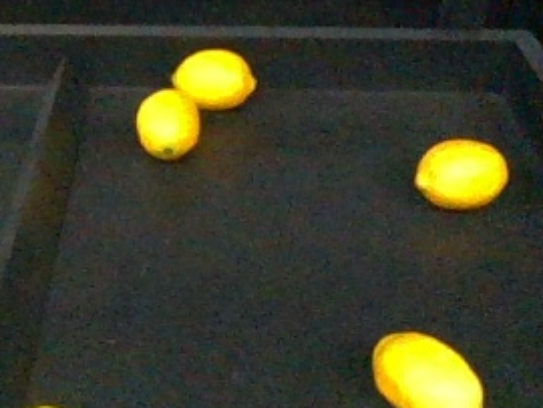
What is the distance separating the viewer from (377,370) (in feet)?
2.06

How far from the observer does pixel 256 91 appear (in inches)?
38.47

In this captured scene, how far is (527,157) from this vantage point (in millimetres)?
895

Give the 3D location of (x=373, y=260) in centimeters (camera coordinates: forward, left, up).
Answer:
(76.0, -9.1, -5.1)

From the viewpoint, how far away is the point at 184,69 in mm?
930

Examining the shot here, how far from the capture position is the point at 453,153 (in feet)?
2.65

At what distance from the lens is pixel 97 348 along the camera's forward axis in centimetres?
65.5

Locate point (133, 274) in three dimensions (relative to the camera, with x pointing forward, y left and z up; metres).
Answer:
(0.725, 0.126, -0.064)

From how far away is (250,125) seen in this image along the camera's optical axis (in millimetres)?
918

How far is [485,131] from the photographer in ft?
3.06

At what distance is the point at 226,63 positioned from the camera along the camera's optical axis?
92.5cm

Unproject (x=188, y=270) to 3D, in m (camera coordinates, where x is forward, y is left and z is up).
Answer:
(0.737, 0.077, -0.060)
